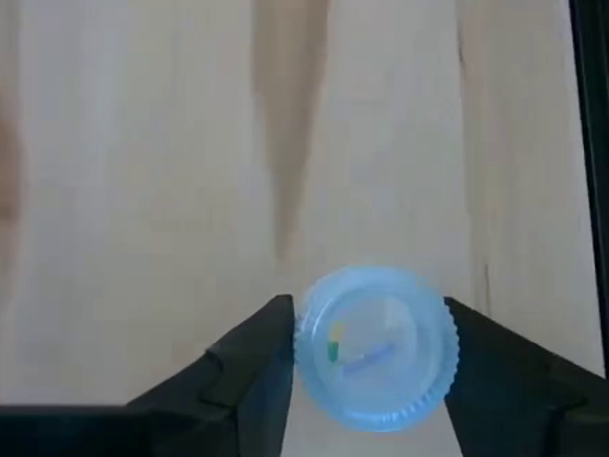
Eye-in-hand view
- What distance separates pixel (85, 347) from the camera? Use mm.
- 156 mm.
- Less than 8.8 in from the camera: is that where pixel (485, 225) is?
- Yes.
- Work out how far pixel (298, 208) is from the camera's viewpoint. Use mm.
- 169 mm.
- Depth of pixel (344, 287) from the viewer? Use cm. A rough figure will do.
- 9 cm.
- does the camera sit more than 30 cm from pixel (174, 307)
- No.
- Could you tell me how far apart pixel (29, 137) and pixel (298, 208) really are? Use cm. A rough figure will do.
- 10 cm.
